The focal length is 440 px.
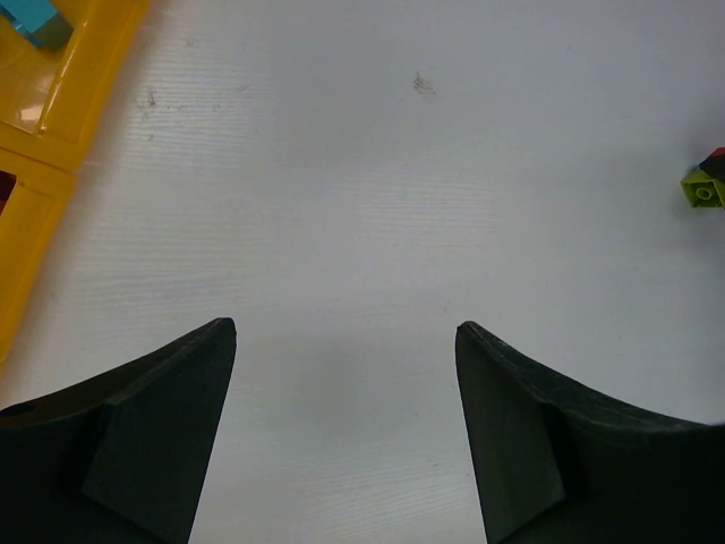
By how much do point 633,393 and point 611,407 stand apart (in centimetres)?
44.1

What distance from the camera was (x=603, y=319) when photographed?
41.6 centimetres

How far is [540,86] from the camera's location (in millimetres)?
365

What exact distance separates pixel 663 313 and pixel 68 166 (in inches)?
20.27

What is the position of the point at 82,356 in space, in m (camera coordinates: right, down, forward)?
(-0.185, 0.052, 0.294)

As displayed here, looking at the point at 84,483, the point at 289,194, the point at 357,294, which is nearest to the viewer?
the point at 84,483

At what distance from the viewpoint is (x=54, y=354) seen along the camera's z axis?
28.9cm

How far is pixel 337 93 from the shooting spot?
318 mm

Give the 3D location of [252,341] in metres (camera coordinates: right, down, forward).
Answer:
(-0.078, 0.046, 0.326)

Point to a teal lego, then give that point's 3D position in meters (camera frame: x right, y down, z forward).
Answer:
(40, 20), at (-0.169, -0.138, 0.234)

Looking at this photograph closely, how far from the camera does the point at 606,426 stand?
0.062 m

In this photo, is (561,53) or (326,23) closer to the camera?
(326,23)

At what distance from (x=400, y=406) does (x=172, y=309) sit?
194 mm

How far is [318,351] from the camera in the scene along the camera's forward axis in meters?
0.341

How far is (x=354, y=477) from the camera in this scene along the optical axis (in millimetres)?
365

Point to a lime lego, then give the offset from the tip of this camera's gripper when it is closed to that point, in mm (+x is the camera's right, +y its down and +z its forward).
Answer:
[702, 187], offset (325, -102, 256)

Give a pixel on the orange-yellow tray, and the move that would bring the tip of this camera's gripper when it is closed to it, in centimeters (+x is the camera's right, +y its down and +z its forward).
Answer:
(68, 102), offset (-15.0, -11.2, 8.6)

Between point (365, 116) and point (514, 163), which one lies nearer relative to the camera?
point (365, 116)

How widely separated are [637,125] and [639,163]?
3.5 centimetres

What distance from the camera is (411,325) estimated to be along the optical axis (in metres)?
0.360
